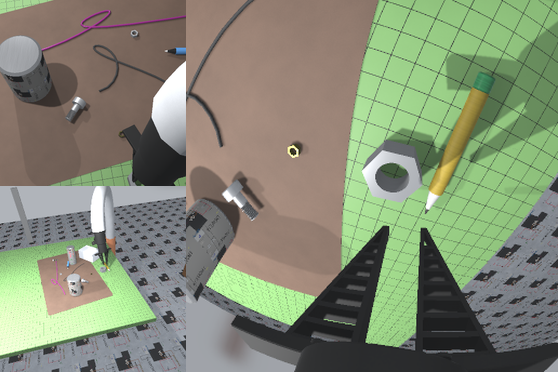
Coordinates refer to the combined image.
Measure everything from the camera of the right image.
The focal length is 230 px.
[request] Find out if the can at [193, 249] is farther than 4 inches from the camera
[reply] Yes
[request] How distant is the marker at [460, 136] from the spot at pixel [500, 229]? In inches, please.
[reply] Approx. 5 inches
[request] The marker at [460, 136] is how far from the camera? In inches, please.
[reply] Approx. 6 inches
